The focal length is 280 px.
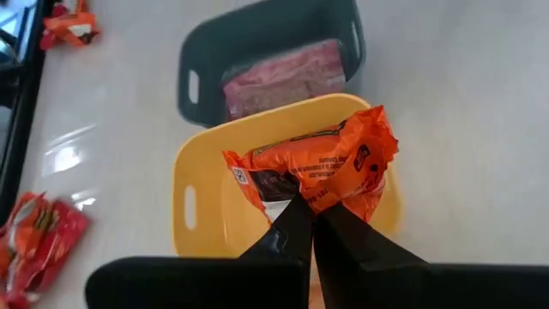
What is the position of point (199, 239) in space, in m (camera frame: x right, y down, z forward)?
(-0.059, 0.062, 0.211)

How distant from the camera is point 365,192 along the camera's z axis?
98 mm

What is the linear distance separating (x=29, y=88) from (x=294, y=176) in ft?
1.655

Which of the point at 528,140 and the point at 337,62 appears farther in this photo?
the point at 337,62

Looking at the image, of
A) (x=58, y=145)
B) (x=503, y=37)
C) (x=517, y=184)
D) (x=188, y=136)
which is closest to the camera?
(x=517, y=184)

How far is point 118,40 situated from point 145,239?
0.290 m

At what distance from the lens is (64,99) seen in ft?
1.285

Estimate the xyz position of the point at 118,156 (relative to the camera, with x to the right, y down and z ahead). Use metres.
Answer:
(-0.184, -0.001, 0.322)

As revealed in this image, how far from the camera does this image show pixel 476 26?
228 mm

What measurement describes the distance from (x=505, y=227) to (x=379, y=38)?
0.181 metres

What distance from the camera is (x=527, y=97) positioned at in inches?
7.89

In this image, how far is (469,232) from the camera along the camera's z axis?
188mm

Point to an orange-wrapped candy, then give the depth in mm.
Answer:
(326, 167), 91 mm

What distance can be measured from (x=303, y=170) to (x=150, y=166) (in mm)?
254

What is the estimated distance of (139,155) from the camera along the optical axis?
1.022ft

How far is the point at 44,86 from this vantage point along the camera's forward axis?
1.380 feet

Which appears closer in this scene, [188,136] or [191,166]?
[191,166]

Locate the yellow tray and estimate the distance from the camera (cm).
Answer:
(193, 202), 22.2 cm

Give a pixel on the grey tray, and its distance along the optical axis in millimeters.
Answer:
[256, 39], 268 millimeters

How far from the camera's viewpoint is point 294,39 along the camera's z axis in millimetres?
269
